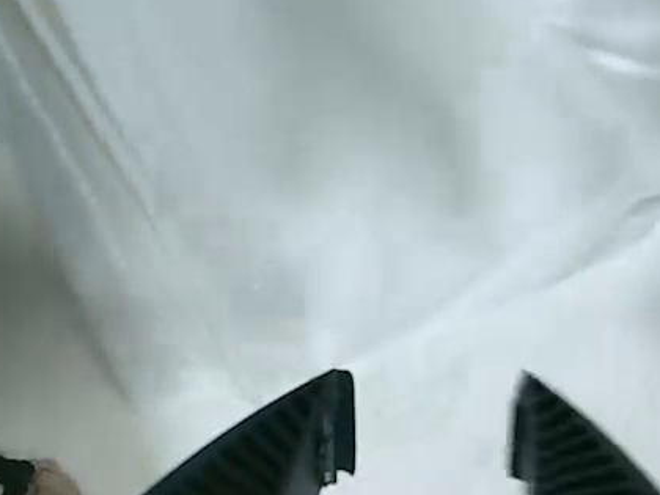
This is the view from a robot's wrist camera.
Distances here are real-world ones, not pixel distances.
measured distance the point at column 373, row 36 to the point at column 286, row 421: 8.3 cm.
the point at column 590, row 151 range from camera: 16.1 cm.
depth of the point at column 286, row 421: 11.8 cm.
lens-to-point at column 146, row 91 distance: 15.2 cm.
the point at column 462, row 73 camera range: 15.6 cm.
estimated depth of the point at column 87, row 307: 16.0 cm.
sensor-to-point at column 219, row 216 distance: 15.8 cm.
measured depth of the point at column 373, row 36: 15.3 cm.
